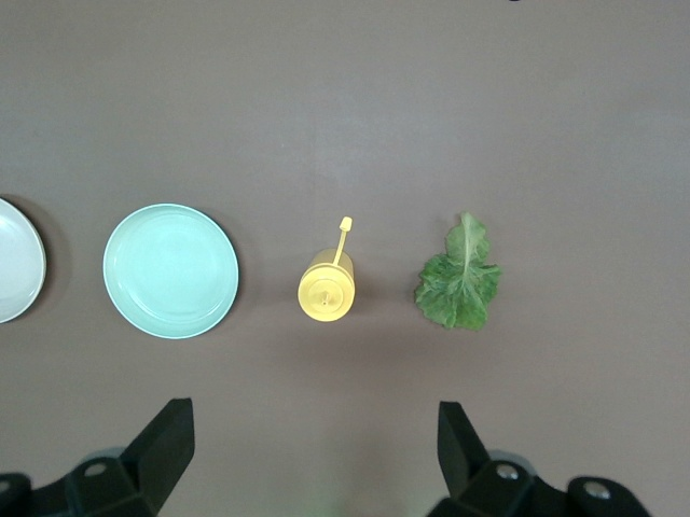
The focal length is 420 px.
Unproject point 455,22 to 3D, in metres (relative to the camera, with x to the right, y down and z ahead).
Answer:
(0.148, -0.326, 0.566)

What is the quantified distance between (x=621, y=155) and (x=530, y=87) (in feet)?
0.531

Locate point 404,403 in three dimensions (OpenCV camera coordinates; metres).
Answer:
(0.089, 0.222, 0.646)

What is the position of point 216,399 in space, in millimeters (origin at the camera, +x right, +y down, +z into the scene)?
(-207, 218, 653)

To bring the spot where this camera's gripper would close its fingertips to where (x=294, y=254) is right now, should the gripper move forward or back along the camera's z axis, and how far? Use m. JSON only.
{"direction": "forward", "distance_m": 0.453}

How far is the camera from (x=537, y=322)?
0.623 metres

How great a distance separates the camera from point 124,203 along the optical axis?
2.009ft

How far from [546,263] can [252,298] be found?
0.437 m

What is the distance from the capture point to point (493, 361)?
2.077 ft

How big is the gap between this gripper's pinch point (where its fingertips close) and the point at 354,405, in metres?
0.514

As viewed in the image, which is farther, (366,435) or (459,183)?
(366,435)

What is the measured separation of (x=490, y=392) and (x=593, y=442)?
185 millimetres

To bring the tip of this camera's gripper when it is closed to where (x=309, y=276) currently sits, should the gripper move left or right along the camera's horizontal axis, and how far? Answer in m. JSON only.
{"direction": "left", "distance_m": 0.030}

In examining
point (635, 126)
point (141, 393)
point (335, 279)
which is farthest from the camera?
point (141, 393)

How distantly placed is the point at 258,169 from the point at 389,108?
206 millimetres

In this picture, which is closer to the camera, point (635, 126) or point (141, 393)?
point (635, 126)

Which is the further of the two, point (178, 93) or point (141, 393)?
point (141, 393)

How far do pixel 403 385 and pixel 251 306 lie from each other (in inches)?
10.31

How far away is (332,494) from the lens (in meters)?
0.673

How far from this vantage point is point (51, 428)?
668 millimetres

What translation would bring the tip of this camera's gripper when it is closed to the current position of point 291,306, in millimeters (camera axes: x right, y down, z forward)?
(-73, 9, 465)

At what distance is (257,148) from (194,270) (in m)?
0.202

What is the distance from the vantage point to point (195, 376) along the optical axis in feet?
2.129

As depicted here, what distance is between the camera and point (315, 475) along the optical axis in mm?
669

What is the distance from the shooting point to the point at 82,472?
10.4 cm

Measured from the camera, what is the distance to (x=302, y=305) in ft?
1.508

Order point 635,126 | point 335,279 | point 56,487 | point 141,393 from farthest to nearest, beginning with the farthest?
point 141,393, point 635,126, point 335,279, point 56,487
